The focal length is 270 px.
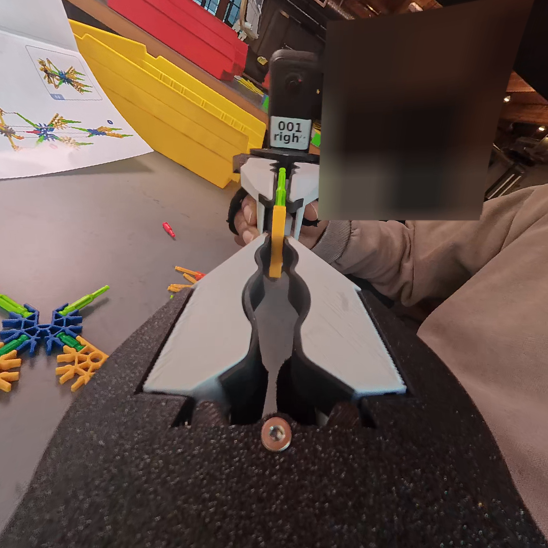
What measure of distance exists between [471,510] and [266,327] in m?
0.235

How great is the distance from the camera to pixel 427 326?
0.322m

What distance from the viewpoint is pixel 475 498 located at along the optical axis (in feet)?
0.147

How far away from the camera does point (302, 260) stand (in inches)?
4.41

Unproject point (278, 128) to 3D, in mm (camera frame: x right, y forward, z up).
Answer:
(4, 261, 147)

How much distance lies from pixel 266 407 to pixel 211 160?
0.377 metres

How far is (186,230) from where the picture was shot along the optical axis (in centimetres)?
32.6

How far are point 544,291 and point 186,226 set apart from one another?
1.217 ft

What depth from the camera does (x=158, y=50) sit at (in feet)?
1.899

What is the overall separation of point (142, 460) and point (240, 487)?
0.019m

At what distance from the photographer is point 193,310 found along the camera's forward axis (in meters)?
0.088

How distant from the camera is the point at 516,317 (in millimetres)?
235

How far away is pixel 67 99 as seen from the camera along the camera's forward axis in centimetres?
31.7

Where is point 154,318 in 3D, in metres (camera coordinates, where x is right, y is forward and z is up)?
(-0.038, 0.085, -0.014)

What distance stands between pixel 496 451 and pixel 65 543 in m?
0.077

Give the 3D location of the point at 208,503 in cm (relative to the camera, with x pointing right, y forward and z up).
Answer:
(-1.1, 4.5, -3.7)

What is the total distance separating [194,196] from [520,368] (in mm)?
416

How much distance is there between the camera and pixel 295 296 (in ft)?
0.359
